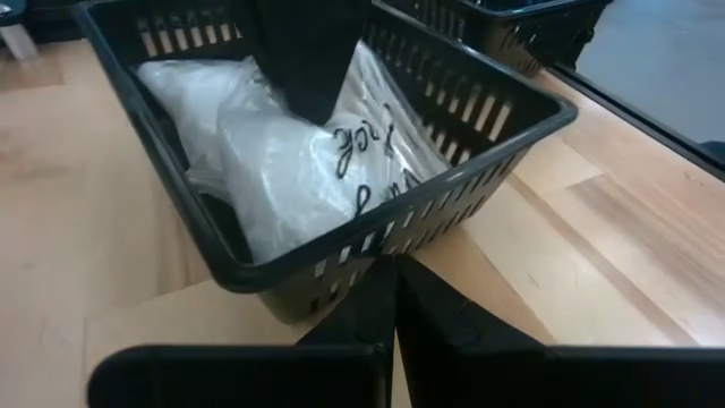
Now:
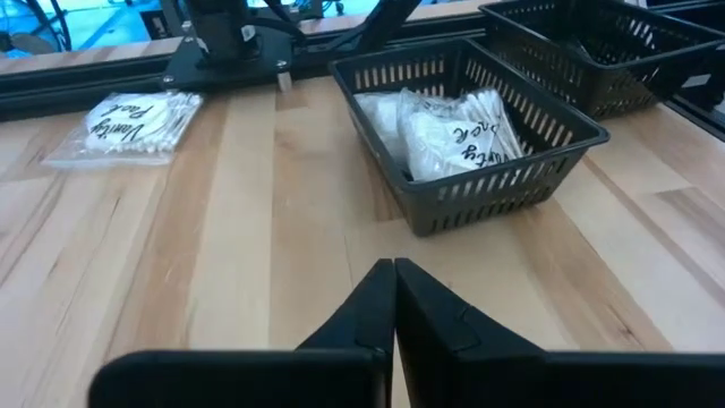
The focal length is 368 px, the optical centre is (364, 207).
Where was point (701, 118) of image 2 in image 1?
[585, 85]
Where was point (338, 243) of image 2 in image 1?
[76, 354]
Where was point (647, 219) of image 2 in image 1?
[566, 226]
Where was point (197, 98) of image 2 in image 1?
out of view
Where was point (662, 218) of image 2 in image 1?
[582, 222]
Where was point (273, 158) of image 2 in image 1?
out of view
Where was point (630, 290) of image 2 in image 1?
hidden
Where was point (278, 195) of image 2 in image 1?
out of view
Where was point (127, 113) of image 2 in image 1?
out of view
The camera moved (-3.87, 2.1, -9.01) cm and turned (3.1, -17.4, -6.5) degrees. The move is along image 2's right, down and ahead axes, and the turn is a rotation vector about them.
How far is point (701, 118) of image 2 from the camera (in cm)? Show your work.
In image 1: (585, 85)
Lens distortion: small
Without the rotation = (585, 85) rotated by (-3.1, 17.4, 6.5) degrees = (788, 115)
Parallax in x = 788 − 701 = 87 px
Pixels from centre = 788 − 364 = 424 px
Depth = (focal length × move right − pixels from centre × move ahead) ÷ parallax = (368 × (-3.87) − 424 × (-9.01)) ÷ 87 = (-1424.16 − (-3820.24)) ÷ 87 = 2396.08 ÷ 87 = 27.5 cm
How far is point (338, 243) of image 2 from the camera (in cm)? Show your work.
In image 1: (76, 354)
Lens distortion: small
Without the rotation = (76, 354) rotated by (-3.1, 17.4, 6.5) degrees = (209, 328)
Parallax in x = 209 − 338 = -129 px
Pixels from centre = 209 − 364 = -155 px
Depth = (focal length × move right − pixels from centre × move ahead) ÷ parallax = (368 × (-3.87) − (-155) × (-9.01)) ÷ (-129) = (-1424.16 − 1396.55) ÷ (-129) = -2820.71 ÷ (-129) = 21.9 cm
